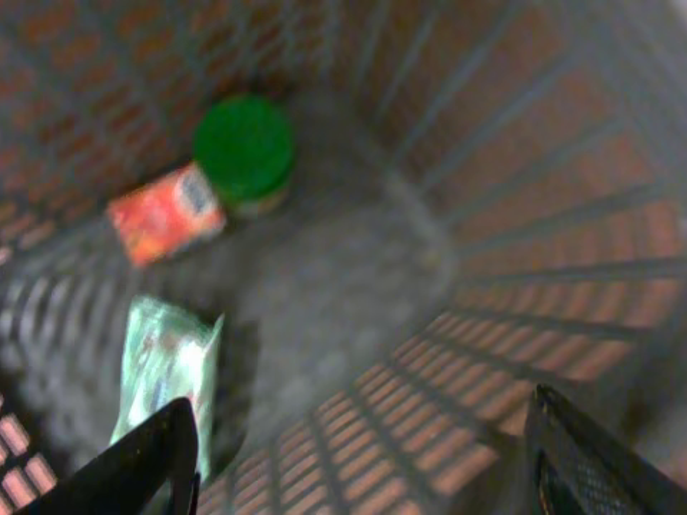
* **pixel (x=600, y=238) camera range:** 247 mm.
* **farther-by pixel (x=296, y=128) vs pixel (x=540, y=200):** 126 mm.
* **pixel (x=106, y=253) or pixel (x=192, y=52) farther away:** Pixel (x=106, y=253).
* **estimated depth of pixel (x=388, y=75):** 336 mm.
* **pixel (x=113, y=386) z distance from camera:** 365 mm.
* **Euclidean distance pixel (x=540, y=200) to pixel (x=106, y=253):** 325 mm.
